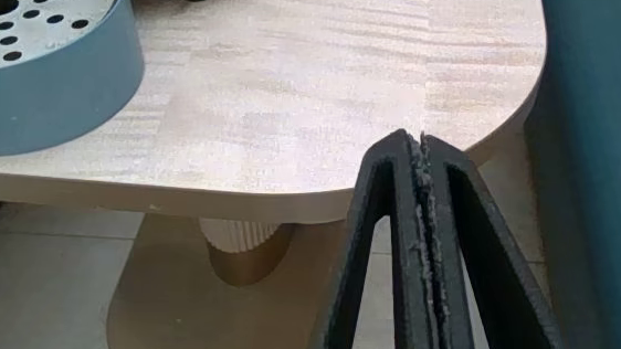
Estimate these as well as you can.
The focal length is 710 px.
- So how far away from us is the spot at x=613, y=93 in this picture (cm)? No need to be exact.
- 84 cm or so.
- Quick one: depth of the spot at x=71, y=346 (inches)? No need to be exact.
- About 43 in from the camera.
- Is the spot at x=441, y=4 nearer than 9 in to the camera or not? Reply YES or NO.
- NO
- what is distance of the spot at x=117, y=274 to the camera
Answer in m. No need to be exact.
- The depth is 1.19 m.
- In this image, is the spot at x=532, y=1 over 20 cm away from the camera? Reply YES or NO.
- YES
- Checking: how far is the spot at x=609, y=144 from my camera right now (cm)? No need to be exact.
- Somewhere near 78 cm.
